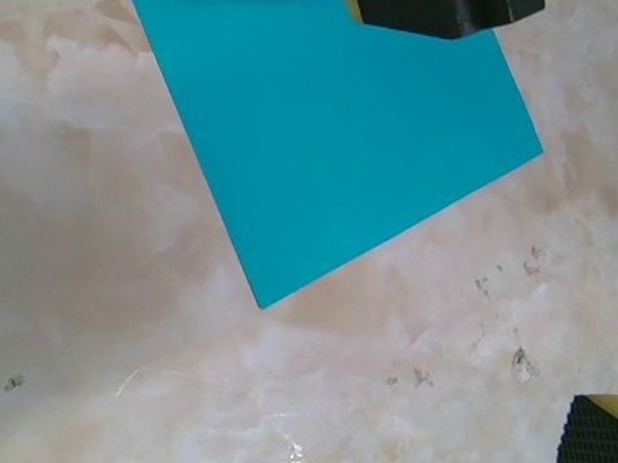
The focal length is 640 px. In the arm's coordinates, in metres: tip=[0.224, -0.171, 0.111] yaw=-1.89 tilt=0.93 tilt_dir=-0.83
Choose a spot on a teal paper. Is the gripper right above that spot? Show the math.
Teal paper: pixel (336, 129)
Going straight down, the gripper lands at: (46, 410)
Error right in the picture ≈ 0.104 m
Error up in the picture ≈ 0.107 m
Picture right, in the arm's axes = (cos(yaw), sin(yaw)) = (cos(-1.89), sin(-1.89)) = (-0.314, -0.949)
Picture up, in the arm's axes = (-sin(yaw), cos(yaw)) = (0.949, -0.314)
Move = error right × picture right + error up × picture up = 0.104 × (-0.314, -0.949) + 0.107 × (0.949, -0.314) = (0.069, -0.132) m
New position = tip + move = (0.224, -0.171) + (0.069, -0.132) = (0.293, -0.303) m
Length of the move = √(0.069² + (-0.132)²) = 0.149 m
Lined up (within 0.02 m)? 0.149 ≥ 0.02, so no
